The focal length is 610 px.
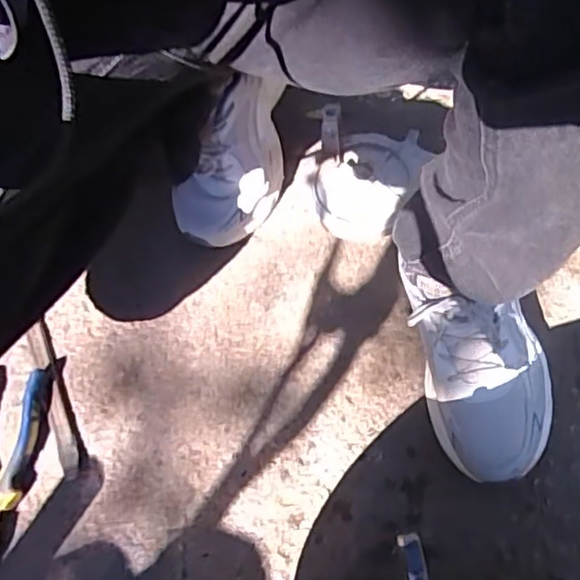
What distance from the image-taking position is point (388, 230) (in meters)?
0.639

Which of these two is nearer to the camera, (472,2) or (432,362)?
(472,2)

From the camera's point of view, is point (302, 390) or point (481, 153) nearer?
point (481, 153)

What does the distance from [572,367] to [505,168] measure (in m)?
0.324

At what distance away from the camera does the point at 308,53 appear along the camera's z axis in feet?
1.282

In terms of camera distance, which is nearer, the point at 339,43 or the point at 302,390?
the point at 339,43

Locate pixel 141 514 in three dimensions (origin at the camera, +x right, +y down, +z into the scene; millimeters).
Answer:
(-132, 205, 586)

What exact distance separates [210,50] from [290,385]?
1.063ft

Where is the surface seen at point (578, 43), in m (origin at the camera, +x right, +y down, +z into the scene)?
(0.099, -0.085, 0.197)

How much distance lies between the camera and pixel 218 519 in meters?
0.572

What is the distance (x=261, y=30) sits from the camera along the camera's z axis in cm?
38.3

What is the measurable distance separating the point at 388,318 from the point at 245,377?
15.6 centimetres

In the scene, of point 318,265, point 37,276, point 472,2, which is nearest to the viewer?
point 472,2

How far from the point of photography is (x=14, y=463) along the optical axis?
615 mm

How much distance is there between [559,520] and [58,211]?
48.1 centimetres

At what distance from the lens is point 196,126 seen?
1.817 ft

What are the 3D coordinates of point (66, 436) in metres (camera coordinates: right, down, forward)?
(-0.210, 0.141, 0.632)

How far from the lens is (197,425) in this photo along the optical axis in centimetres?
61.3

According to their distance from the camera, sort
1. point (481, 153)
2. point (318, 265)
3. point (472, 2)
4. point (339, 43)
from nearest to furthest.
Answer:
point (472, 2), point (481, 153), point (339, 43), point (318, 265)

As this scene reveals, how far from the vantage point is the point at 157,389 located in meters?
0.638

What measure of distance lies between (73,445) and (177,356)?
0.124m

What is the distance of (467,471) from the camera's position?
512 millimetres

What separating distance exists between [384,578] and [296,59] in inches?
16.68
